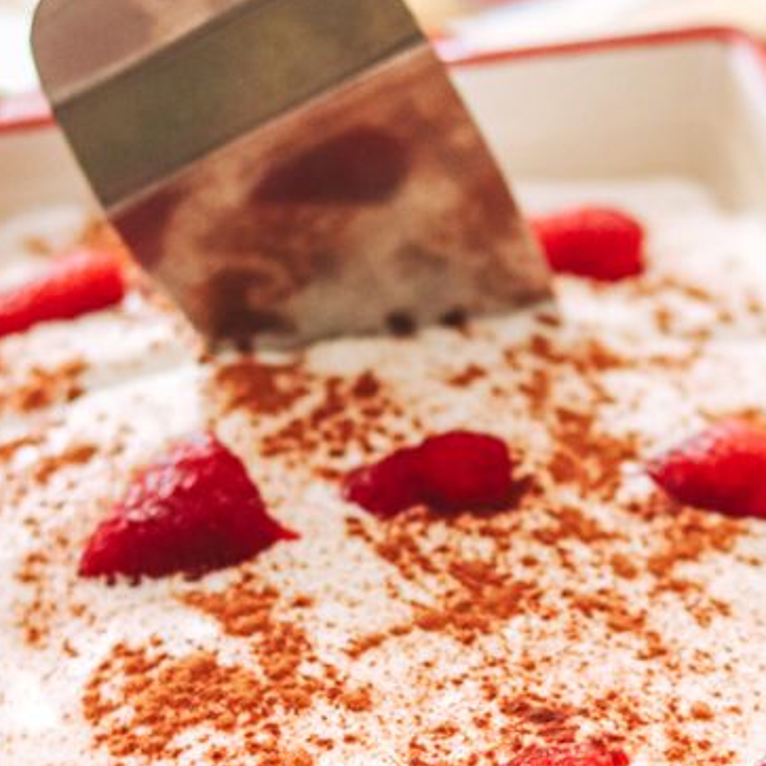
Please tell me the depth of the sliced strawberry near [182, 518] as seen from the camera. 568 mm
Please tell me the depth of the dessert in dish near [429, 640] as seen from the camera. 560 mm
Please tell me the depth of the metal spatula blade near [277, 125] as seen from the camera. 584 mm
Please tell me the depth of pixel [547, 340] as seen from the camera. 620 mm
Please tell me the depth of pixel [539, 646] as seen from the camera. 561 mm
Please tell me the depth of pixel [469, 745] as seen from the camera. 543 mm
